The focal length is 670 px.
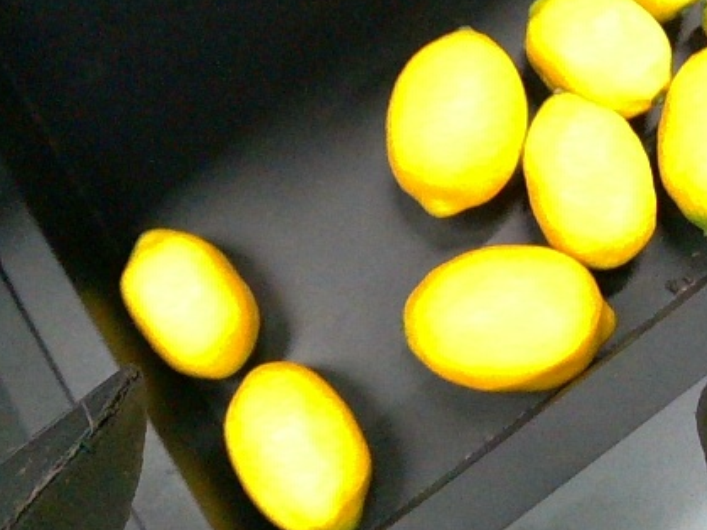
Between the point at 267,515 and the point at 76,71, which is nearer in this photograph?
the point at 267,515

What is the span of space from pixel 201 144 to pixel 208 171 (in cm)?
1.7

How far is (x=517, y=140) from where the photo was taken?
306 mm

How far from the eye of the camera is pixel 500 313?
274 millimetres

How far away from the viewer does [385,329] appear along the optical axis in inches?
13.28

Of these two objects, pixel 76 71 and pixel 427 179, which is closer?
pixel 427 179

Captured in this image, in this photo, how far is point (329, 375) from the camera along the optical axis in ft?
1.108

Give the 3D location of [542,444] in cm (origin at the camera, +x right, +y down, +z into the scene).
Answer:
(7.1, 6.7, 25.2)

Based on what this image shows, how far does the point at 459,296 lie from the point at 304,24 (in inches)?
7.82

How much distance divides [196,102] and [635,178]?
0.797ft

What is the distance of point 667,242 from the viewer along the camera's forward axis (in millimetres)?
317

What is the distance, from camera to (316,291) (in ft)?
1.146

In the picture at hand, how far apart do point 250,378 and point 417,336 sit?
7.9 cm

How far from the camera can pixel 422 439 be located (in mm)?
322

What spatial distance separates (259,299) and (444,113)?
0.450 feet

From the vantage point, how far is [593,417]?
0.822 ft

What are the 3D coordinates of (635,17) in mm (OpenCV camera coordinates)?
(130, -114, 302)

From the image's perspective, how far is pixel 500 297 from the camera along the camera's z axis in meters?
0.276

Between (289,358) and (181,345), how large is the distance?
5.7 centimetres

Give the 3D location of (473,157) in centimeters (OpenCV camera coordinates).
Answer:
(5.3, -4.8, 29.6)
